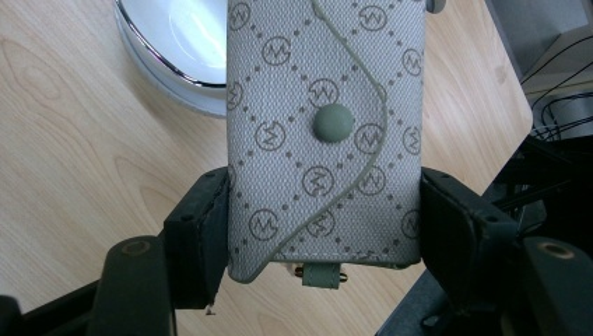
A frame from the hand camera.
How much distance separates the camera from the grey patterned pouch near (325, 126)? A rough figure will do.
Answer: 0.08 m
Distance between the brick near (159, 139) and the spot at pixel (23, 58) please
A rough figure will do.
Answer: I don't see the brick anywhere in the frame.
